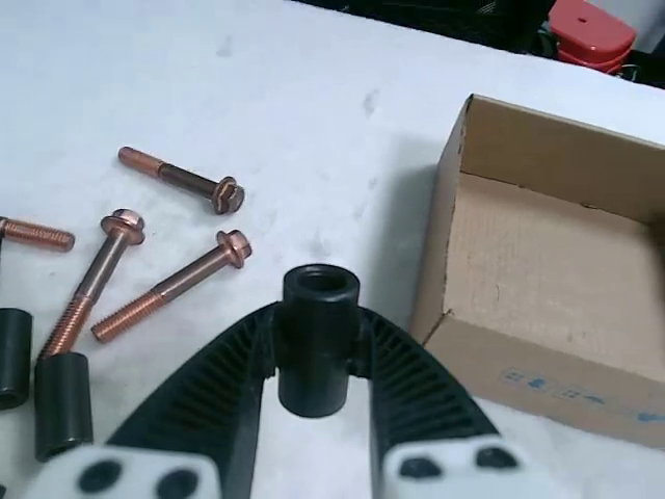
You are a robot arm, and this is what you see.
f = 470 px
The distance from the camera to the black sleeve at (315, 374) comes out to 0.12 m.
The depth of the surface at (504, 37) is 0.58 m.
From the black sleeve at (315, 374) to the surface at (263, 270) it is 0.11 m.
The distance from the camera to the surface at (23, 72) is 0.29 m.
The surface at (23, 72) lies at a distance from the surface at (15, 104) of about 0.03 m.
